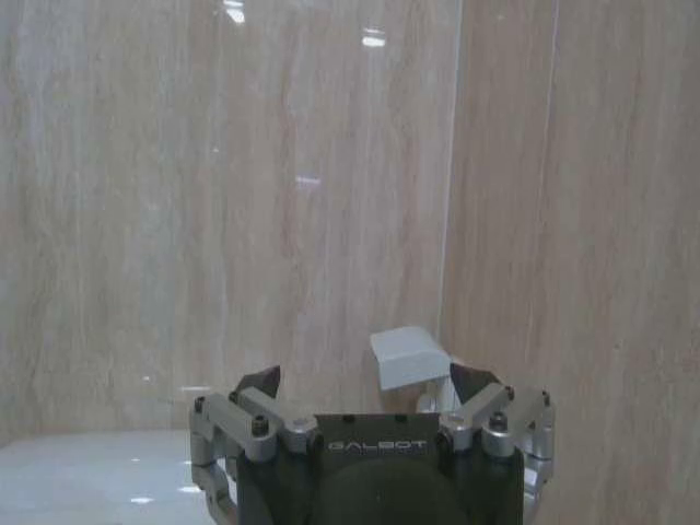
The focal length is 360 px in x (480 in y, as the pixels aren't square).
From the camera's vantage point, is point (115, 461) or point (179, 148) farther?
point (179, 148)

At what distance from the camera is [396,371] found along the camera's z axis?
444 millimetres

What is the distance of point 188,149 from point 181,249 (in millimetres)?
109

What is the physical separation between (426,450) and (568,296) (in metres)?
0.254

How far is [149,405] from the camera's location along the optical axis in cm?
52.9

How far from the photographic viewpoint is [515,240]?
1.282 feet

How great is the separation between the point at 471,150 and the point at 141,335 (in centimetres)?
51.6

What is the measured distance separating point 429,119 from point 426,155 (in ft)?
0.136

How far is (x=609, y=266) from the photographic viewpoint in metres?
0.273

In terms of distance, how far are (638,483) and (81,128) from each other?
666mm

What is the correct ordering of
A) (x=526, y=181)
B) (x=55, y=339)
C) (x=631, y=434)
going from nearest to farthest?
(x=631, y=434)
(x=526, y=181)
(x=55, y=339)

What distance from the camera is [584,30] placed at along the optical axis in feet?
1.010

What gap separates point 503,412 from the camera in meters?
0.135

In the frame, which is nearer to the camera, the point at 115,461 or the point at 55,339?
the point at 115,461

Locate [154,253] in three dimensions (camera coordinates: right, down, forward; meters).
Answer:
(-0.289, -0.023, 0.514)

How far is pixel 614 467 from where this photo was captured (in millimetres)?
263

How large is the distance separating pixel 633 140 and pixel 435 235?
12.33 inches

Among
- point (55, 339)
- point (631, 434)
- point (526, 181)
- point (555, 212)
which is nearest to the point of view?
point (631, 434)

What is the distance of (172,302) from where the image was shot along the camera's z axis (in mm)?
523

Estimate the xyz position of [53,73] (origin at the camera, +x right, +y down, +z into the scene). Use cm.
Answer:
(-39.7, -19.9, 46.5)

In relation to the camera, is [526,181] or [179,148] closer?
[526,181]

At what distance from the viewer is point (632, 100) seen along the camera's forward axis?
0.261 metres

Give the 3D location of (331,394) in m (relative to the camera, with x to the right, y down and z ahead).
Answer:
(-0.034, 0.143, 0.563)
